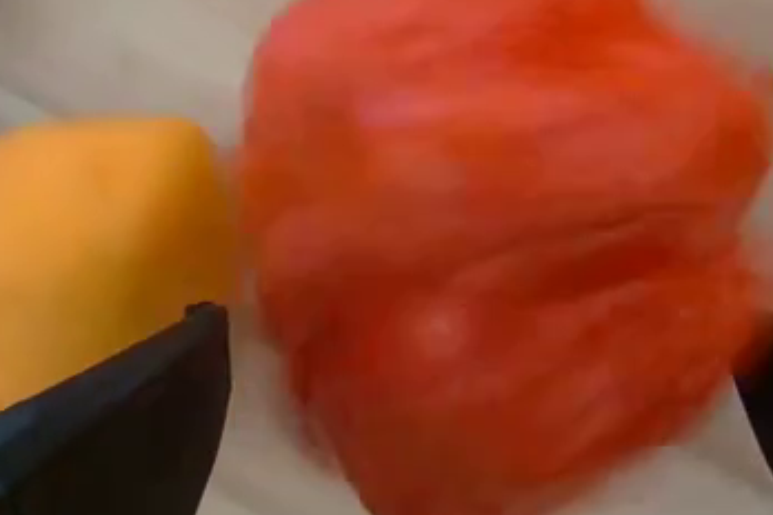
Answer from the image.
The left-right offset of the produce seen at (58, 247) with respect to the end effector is 6.9 centimeters to the left.
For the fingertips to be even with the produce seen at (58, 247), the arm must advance 0.8 centimeters.
